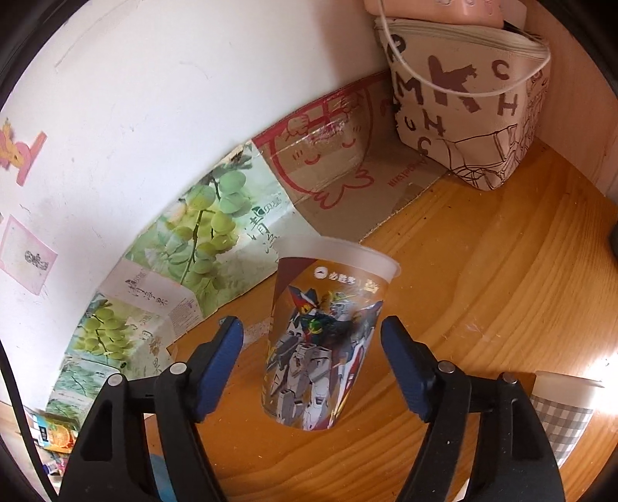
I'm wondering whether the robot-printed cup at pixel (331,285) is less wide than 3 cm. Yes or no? no
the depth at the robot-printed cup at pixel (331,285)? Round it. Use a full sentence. Along the camera's viewing axis, the robot-printed cup at pixel (331,285) is 5 in out.
